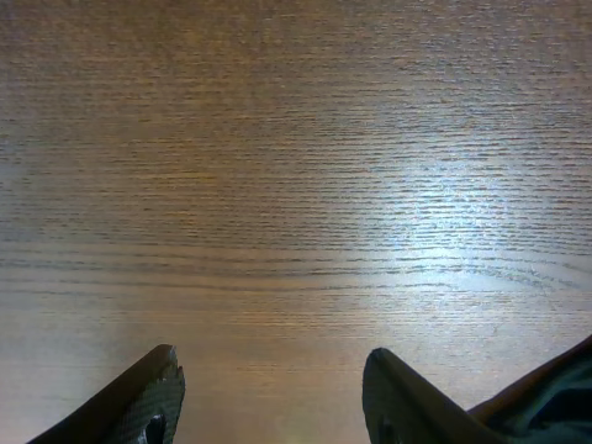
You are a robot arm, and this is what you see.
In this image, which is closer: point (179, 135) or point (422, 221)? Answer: point (179, 135)
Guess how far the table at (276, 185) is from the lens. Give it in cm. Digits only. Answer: 17
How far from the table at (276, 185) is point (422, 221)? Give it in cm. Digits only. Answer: 7
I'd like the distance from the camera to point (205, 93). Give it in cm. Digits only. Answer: 14
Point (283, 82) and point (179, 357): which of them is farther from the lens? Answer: point (179, 357)
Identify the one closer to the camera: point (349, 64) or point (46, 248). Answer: point (349, 64)
